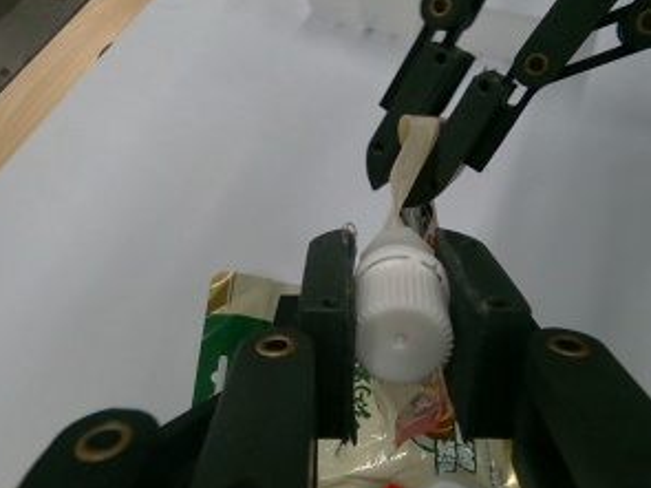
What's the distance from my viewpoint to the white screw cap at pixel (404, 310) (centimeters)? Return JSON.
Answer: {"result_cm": 8.1}
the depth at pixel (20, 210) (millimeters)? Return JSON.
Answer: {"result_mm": 362}
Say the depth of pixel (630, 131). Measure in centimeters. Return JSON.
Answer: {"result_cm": 33.3}
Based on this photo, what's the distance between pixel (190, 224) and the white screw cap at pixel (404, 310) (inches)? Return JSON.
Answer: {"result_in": 11.1}
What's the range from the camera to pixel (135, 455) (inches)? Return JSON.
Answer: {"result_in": 2.2}
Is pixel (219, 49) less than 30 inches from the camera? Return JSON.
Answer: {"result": true}
